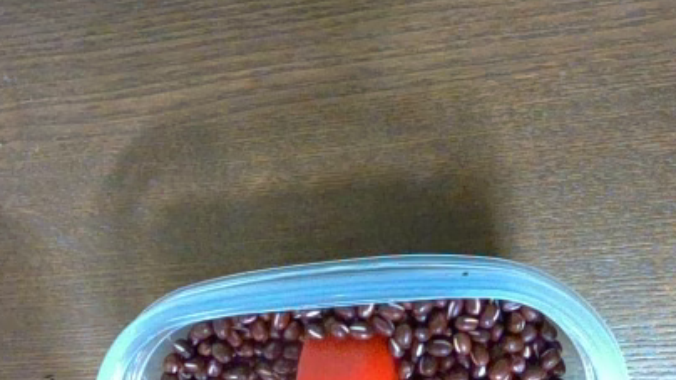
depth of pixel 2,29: 0.26 m
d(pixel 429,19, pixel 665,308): 0.15 m
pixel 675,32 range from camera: 0.20 m
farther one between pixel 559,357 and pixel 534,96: Pixel 534,96
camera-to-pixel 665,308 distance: 0.20 m
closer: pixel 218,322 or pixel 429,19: Pixel 218,322
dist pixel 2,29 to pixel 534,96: 0.23 m
